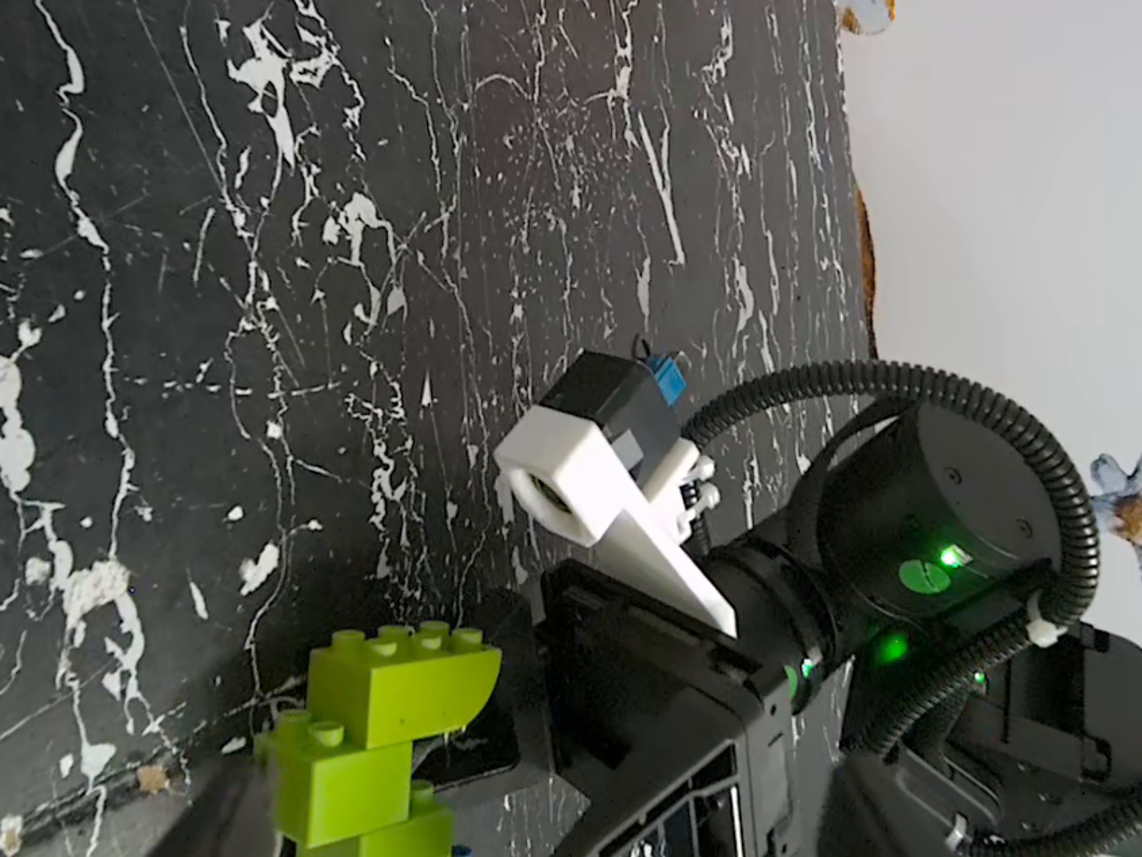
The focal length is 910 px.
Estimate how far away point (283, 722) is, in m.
0.245
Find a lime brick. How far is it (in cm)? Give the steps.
Position in the image: (410, 681)
Endpoints: (309, 695), (499, 673)
Span in pixels = √((499 - 309)² + (695 - 673)²) = 191 px
Real span ≈ 5.6 cm
Distance = focal length · real span / span in pixels = 910 · 5.6 / 191 = 26.7 cm
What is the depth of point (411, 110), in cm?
31.9
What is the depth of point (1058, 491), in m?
0.252
